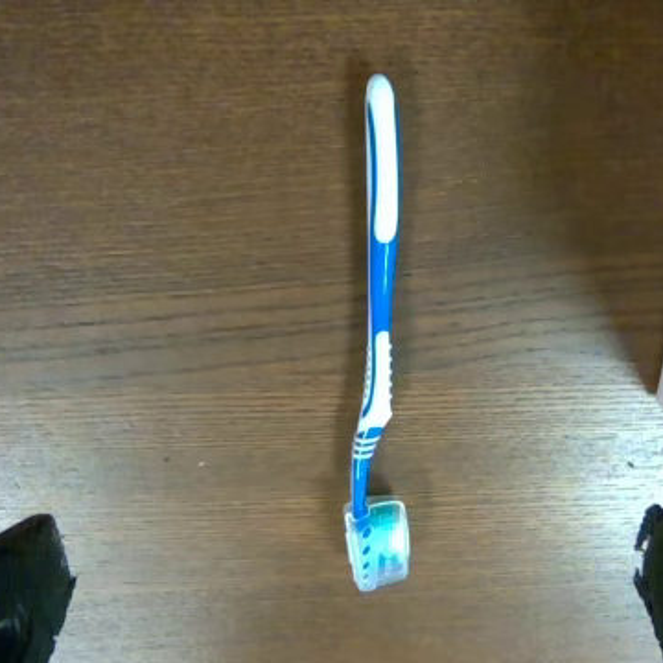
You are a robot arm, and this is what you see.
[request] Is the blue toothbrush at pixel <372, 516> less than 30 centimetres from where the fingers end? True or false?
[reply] true
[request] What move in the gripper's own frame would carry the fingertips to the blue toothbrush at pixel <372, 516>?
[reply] 0.5 centimetres to the right / 9.5 centimetres down / 10.7 centimetres forward
